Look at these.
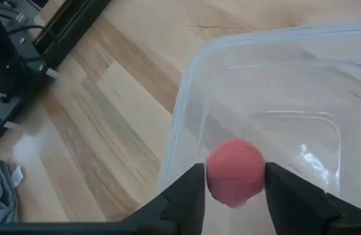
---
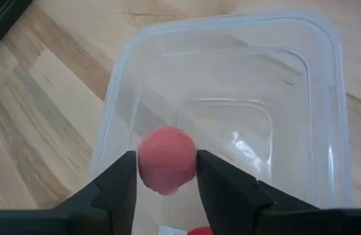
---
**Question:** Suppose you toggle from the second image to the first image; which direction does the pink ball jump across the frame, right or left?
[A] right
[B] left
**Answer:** [A] right

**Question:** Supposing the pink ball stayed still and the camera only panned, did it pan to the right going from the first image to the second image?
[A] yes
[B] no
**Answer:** [A] yes

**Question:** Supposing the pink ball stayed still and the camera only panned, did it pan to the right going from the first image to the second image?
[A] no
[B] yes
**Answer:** [B] yes

